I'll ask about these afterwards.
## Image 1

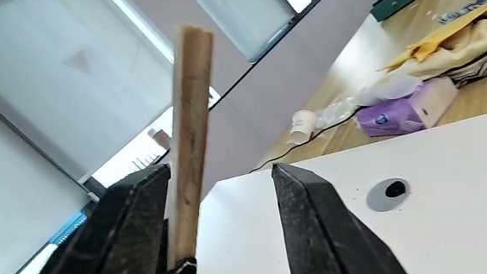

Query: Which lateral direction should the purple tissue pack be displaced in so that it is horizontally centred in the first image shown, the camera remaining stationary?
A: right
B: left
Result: B
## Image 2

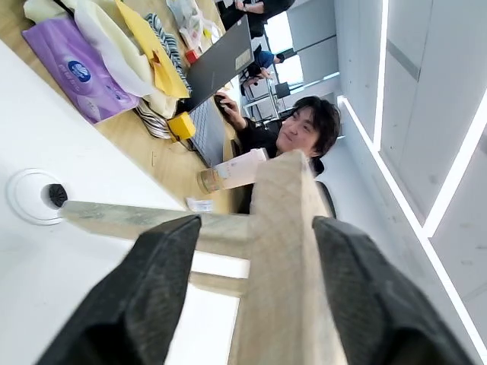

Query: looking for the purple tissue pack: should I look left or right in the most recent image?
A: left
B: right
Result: A
